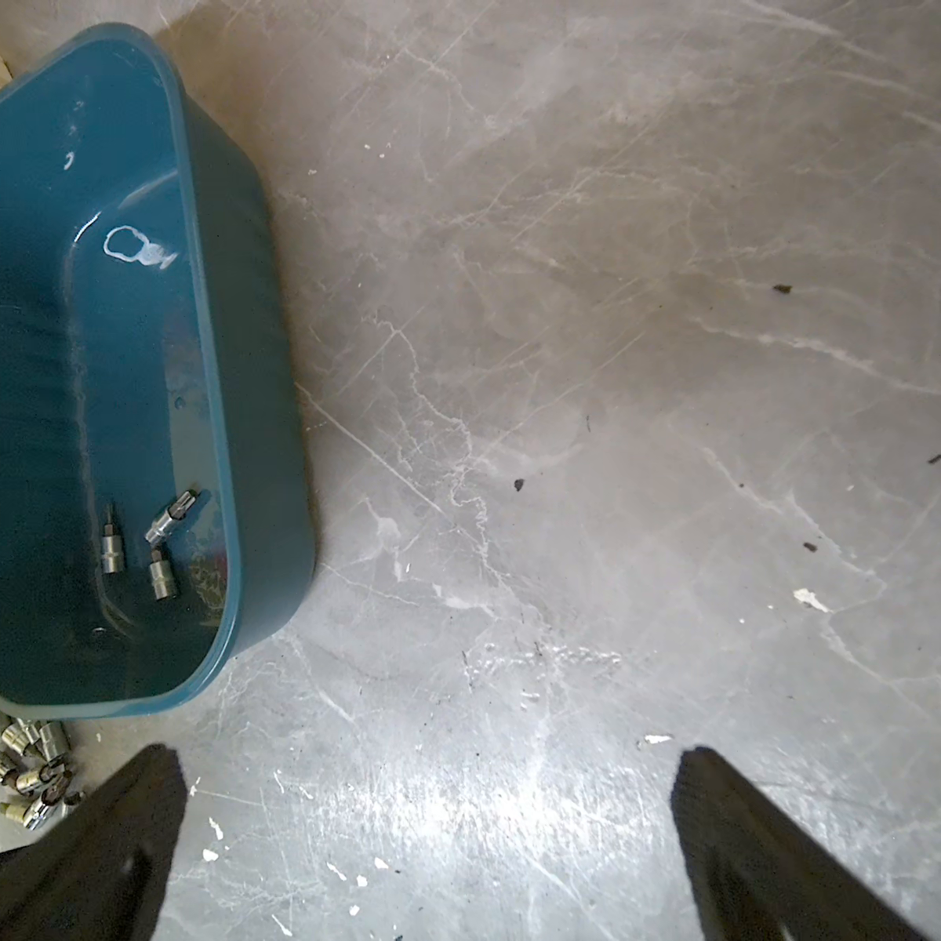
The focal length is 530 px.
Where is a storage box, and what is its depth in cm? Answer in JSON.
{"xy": [269, 407], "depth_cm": 21.6}
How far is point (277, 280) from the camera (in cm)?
25.1
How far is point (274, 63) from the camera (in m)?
0.26
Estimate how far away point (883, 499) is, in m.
0.17
